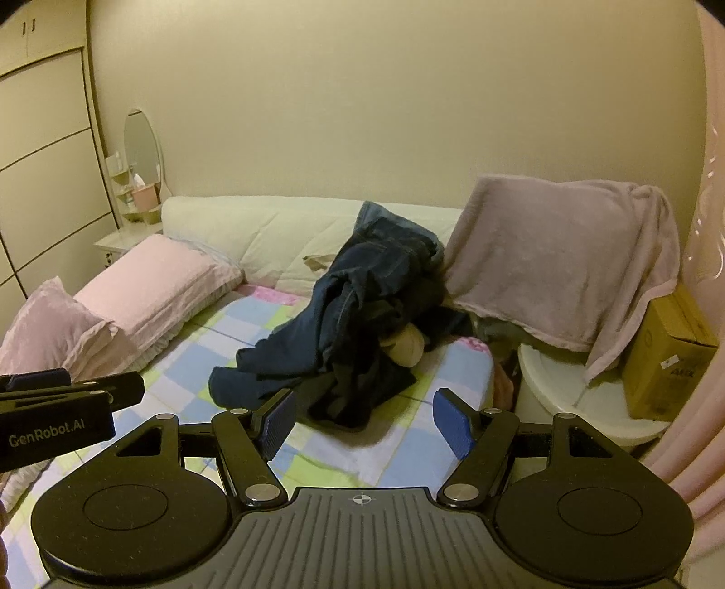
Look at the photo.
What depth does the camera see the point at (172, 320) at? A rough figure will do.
88 cm
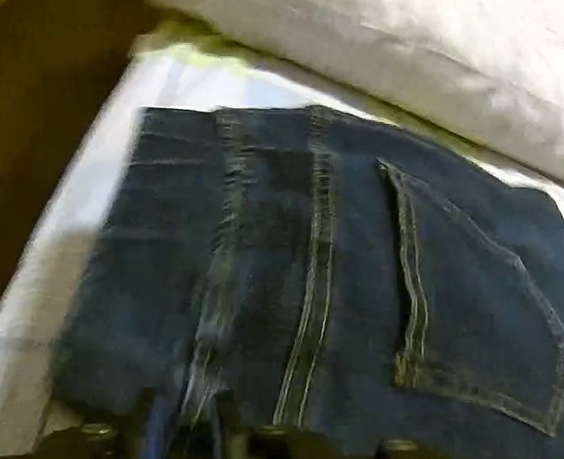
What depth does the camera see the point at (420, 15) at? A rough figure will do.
56 cm
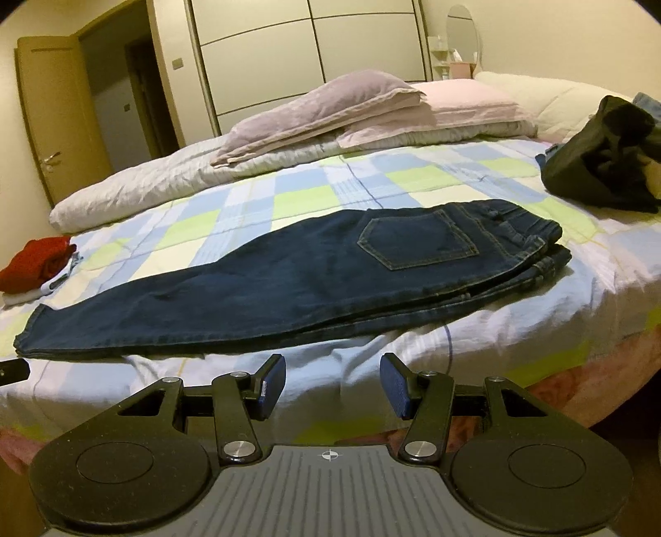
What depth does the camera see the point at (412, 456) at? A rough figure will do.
6 cm
